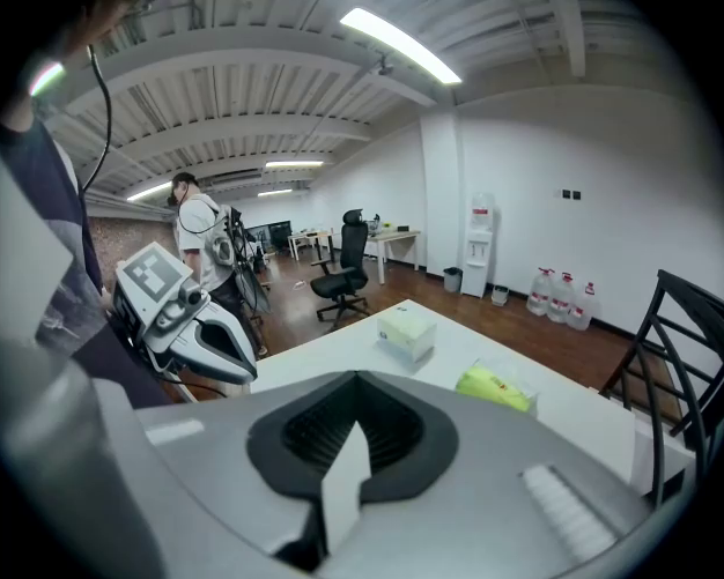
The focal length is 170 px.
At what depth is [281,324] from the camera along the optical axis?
206.8 cm

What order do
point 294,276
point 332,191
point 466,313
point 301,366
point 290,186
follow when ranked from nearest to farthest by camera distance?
point 301,366, point 466,313, point 294,276, point 332,191, point 290,186

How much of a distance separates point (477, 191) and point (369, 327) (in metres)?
2.475

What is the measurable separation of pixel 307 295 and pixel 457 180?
9.283 ft

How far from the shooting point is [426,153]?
2153mm

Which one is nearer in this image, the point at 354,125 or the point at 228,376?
the point at 228,376

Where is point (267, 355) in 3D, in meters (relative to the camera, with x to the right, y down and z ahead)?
(-0.938, 0.662, 1.563)

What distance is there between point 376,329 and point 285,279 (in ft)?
11.776

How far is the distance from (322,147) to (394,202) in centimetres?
255.0

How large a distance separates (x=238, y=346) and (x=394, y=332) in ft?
1.116

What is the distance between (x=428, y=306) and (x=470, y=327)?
59.9 centimetres

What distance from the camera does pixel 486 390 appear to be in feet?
0.846

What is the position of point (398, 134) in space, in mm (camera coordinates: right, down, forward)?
(675, -2829, 2525)

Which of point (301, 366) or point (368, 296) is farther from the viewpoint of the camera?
point (368, 296)

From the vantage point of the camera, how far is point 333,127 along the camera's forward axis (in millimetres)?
2488

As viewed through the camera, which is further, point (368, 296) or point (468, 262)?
point (368, 296)

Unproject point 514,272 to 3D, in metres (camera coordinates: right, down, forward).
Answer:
(1.981, -0.218, 1.856)

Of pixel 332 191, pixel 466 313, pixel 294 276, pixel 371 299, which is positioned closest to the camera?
pixel 466 313

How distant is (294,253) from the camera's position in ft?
18.254

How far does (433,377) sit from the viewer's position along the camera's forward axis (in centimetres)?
36.2

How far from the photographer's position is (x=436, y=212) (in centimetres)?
241.1

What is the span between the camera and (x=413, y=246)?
3249mm

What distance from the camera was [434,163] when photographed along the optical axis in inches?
83.99
